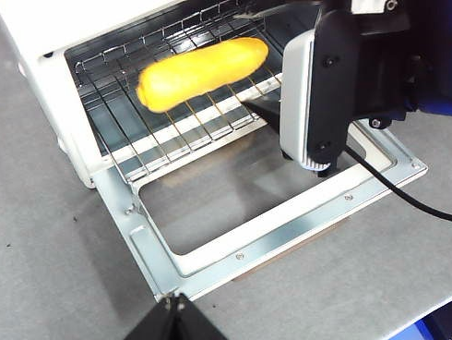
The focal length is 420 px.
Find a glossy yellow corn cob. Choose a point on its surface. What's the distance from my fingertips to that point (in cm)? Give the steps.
Where the fingertips would meet: pixel (178, 323), depth ≈ 12.3 cm
Glossy yellow corn cob: pixel (189, 74), depth ≈ 37.6 cm
Forward = object depth - fingertip depth = 37.6 - 12.3 = 25.3 cm
Right of the fingertips ≈ 1.2 cm
Down from the fingertips ≈ -16.2 cm
Straight-line distance = sqrt(forward^2 + right^2 + down^2) = sqrt(25.3^2 + 1.2^2 + (-16.2)^2) = 30.1 cm
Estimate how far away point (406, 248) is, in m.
0.41
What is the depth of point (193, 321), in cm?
10.7
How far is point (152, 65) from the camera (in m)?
0.37
